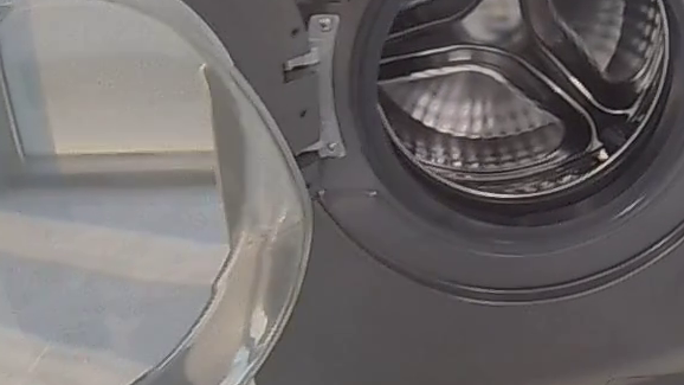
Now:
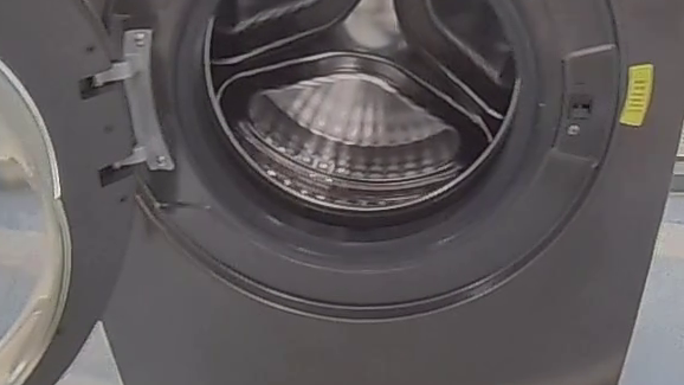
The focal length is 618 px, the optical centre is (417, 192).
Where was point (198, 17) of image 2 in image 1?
[386, 3]
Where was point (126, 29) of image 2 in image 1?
[310, 14]
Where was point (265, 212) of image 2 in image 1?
[429, 199]
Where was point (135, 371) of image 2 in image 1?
[269, 363]
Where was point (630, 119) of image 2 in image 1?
out of view
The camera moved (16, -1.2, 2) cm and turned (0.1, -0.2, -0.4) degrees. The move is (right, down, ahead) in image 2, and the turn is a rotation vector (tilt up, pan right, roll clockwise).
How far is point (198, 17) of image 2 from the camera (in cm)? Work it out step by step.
In image 1: (386, 3)
Lens distortion: too large to triangulate
Depth by eye ≈ 47.7 cm
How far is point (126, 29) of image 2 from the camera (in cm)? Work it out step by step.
In image 1: (310, 14)
Lens distortion: too large to triangulate
Depth by eye ≈ 48.5 cm
